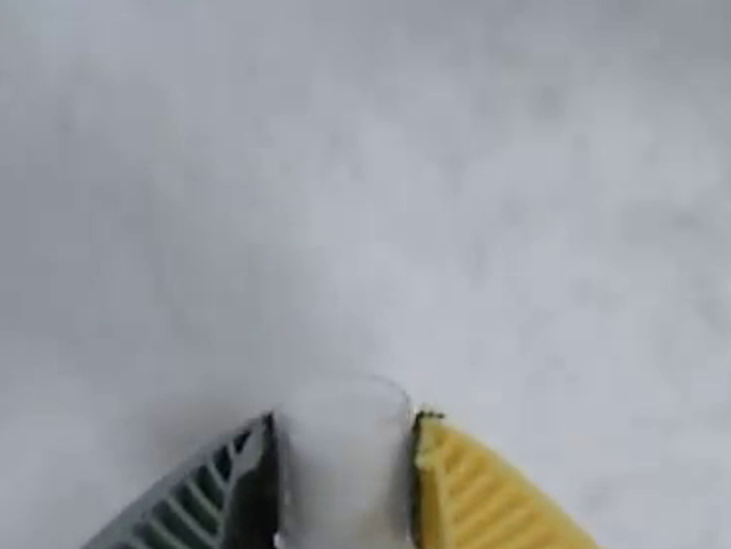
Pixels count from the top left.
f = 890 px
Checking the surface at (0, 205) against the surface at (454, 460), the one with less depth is the surface at (454, 460).
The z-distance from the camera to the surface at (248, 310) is 0.15 m.
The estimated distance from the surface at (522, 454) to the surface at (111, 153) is 0.08 m.
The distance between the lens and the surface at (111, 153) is 0.14 m.
